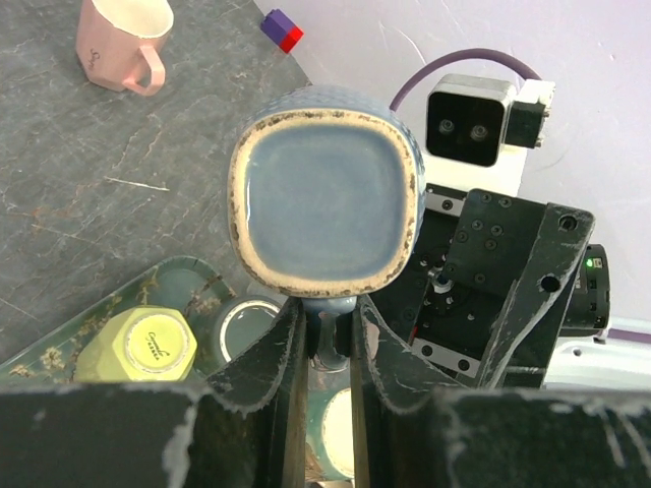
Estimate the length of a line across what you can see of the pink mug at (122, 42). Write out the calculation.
Real size ≈ 8.8 cm
Opposite edges: (76, 36), (160, 48)
Apparent size = √((160 - 76)² + (48 - 36)²) = 85 px
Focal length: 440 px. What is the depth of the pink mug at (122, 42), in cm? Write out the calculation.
Depth = focal length × real size / apparent size = 440 × 8.8 / 85 = 45.6 cm
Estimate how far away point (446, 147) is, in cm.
25.2
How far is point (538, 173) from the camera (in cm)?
65.0
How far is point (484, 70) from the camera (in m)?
0.615
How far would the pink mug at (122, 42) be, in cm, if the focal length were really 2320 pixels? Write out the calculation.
Depth = focal length × real size / apparent size = 2320 × 8.8 / 85 = 240.2 cm
